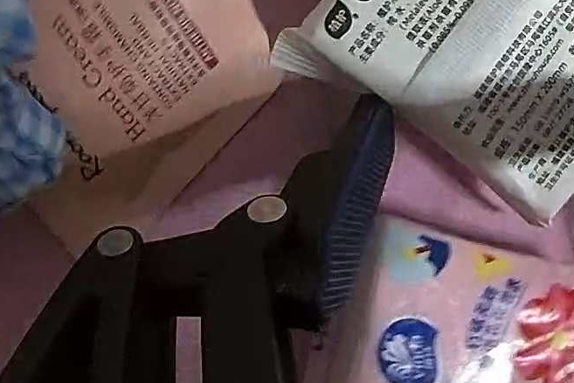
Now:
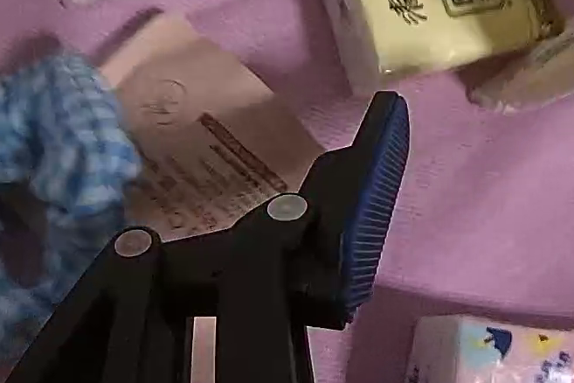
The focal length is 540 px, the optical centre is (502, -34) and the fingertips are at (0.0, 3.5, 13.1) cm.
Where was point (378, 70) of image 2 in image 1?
out of view
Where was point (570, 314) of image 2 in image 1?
[526, 235]
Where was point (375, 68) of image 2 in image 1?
out of view
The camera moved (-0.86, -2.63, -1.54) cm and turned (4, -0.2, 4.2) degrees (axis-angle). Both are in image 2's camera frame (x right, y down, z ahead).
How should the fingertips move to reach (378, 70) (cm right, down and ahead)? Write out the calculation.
Match in image 1: out of view, so can't triangulate
Estimated depth: about 14.1 cm
Right of the camera = (x - centre x) * depth / focal length = (378 - 502) * 14.1 / 540 = -3.2 cm
Down from the camera = (y - centre y) * depth / focal length = (70 - (-34)) * 14.1 / 540 = 2.7 cm
Offset = (right, down, depth) - fingertips = (-3.2, 2.7, 14.1) - (0.0, 3.5, 13.1) = (-3.2, -0.8, 1.0) cm
If I closed now, would that point be between the fingertips? maybe
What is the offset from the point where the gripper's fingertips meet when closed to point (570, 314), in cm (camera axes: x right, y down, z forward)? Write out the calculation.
Match in image 1: (526, 235)
Lens distortion: too large to triangulate
Estimated depth: about 15.1 cm
Right of the camera: about 2.3 cm
Down from the camera: about 11.5 cm
Offset = (right, down, depth) - fingertips = (2.3, 11.5, 15.1) - (0.0, 3.5, 13.1) = (2.3, 8.0, 2.0) cm
If I closed now, would that point be between the fingertips? no
